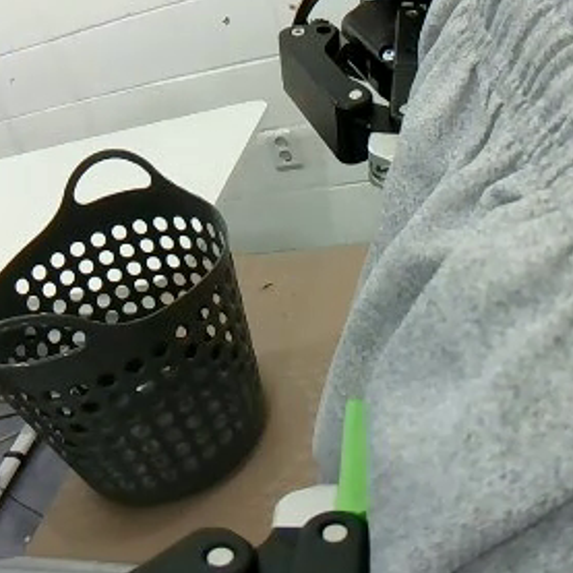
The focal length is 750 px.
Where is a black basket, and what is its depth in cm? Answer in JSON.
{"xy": [108, 332], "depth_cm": 49.9}
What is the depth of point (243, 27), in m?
1.877
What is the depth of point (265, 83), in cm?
192.5
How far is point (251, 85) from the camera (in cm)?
193.8
